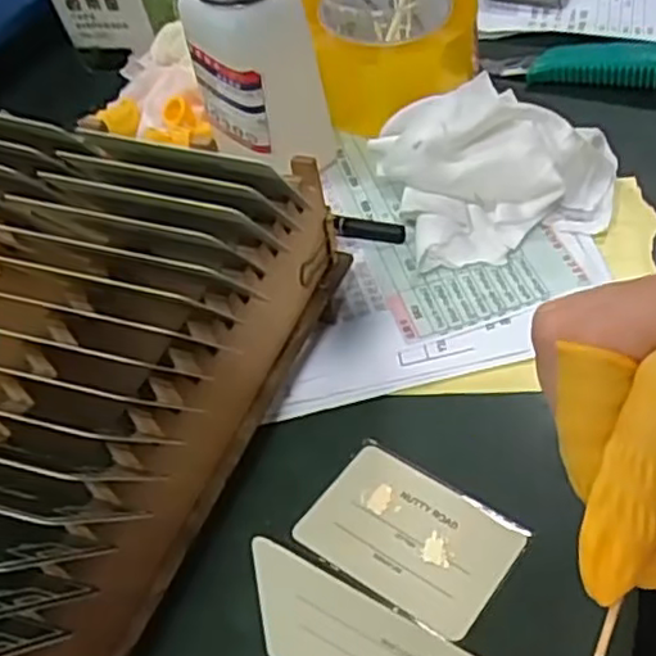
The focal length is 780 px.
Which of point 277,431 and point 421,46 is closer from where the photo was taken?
point 277,431

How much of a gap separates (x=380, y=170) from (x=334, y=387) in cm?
13.0

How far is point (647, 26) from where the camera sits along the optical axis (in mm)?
533

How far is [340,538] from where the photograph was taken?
323mm

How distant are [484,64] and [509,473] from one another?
1.049 feet

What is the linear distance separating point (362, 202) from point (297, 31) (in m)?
0.094

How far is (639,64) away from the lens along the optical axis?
481mm

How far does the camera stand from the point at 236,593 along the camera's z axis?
1.029 ft

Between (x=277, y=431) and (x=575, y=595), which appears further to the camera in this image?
(x=277, y=431)

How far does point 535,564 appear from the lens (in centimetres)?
29.9

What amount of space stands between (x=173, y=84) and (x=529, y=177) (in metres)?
0.233

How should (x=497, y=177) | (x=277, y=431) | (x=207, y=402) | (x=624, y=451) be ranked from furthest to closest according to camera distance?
(x=497, y=177), (x=277, y=431), (x=207, y=402), (x=624, y=451)

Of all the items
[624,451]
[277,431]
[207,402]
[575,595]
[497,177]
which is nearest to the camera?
[624,451]

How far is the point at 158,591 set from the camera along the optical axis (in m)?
0.303

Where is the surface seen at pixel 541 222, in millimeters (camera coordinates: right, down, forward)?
(118, -58, 422)

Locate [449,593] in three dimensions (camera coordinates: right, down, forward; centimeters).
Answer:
(4.8, 10.5, 29.9)

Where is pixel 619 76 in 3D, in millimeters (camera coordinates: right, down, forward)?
(187, -161, 487)

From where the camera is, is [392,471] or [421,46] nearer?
[392,471]

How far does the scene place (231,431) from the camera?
332 mm

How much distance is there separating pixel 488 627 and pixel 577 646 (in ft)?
0.113

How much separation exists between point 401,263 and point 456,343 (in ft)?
0.210

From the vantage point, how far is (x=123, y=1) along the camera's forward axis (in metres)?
0.536

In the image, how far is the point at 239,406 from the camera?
13.19 inches
